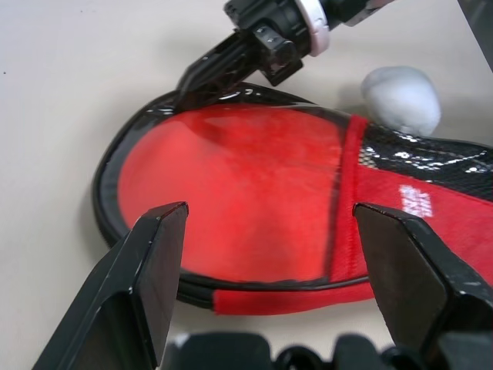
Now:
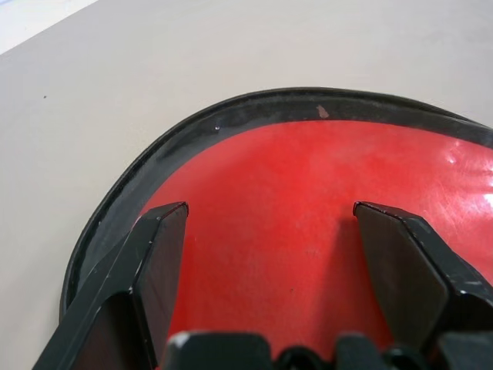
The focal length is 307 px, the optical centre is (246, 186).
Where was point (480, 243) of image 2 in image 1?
[309, 161]
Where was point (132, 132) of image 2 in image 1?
[104, 101]
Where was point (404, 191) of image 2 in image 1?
[277, 137]
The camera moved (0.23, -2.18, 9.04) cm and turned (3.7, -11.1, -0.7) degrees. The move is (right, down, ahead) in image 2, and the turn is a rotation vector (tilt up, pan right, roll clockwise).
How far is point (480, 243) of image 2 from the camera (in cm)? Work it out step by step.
Match in image 1: (309, 161)
Lens distortion: small
With the camera's turn undone = (309, 161) rotated by (-3.7, 11.1, 0.7) degrees = (374, 181)
Shift in x = 374 − 480 = -106 px
Pixels from centre = 374 − 246 = 128 px
Depth = (focal length × move right − pixels from centre × move ahead) ÷ shift = (307 × 0.23 − 128 × 9.04) ÷ (-106) = (70.61 − 1157.12) ÷ (-106) = -1086.51 ÷ (-106) = 10.3 cm
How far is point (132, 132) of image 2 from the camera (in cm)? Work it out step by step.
Match in image 1: (104, 101)
Lens distortion: small
With the camera's turn undone = (104, 101) rotated by (-3.7, 11.1, 0.7) degrees = (173, 126)
Shift in x = 173 − 132 = 41 px
Pixels from centre = 173 − 246 = -73 px
Depth = (focal length × move right − pixels from centre × move ahead) ÷ shift = (307 × 0.23 − (-73) × 9.04) ÷ 41 = (70.61 − (-659.92)) ÷ 41 = 730.53 ÷ 41 = 17.8 cm
